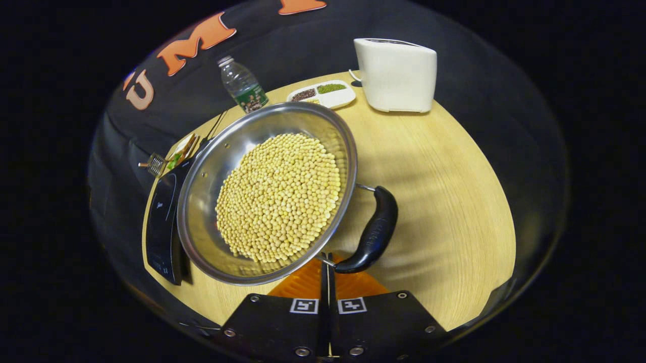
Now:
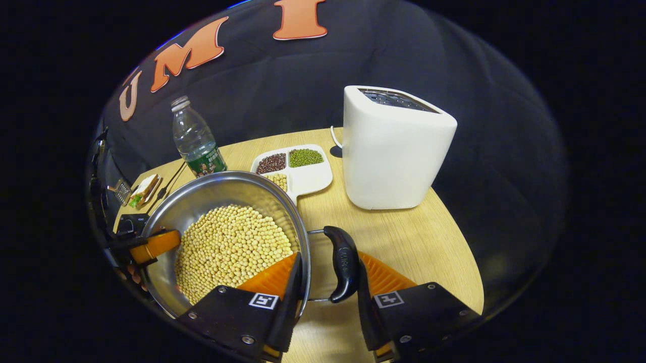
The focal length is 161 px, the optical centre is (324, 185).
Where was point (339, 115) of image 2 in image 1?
[354, 61]
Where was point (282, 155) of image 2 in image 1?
[311, 89]
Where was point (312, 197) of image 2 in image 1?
[342, 110]
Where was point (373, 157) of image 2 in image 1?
[380, 69]
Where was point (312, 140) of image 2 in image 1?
[334, 78]
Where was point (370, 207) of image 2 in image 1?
[389, 109]
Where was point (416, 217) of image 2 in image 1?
[428, 121]
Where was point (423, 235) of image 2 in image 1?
[436, 133]
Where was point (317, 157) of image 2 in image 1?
[340, 86]
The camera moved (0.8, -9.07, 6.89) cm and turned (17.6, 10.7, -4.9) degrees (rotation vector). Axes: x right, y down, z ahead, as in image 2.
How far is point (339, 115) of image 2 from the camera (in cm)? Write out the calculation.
Match in image 1: (354, 61)
Lens distortion: too large to triangulate
Estimated depth ≈ 49.2 cm
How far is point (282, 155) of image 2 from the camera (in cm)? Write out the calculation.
Match in image 1: (311, 89)
Lens distortion: too large to triangulate
Estimated depth ≈ 34.0 cm
